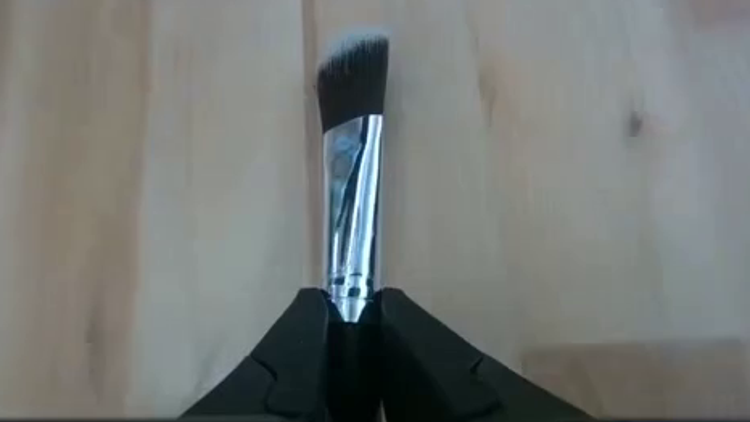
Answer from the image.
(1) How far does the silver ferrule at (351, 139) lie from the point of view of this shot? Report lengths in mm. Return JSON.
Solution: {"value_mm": 113}
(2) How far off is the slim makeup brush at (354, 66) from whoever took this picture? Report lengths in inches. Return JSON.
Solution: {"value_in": 4.7}
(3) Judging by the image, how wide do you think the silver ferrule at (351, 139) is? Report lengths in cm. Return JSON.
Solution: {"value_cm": 1.1}
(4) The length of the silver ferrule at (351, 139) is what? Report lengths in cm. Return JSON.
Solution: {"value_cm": 4.4}
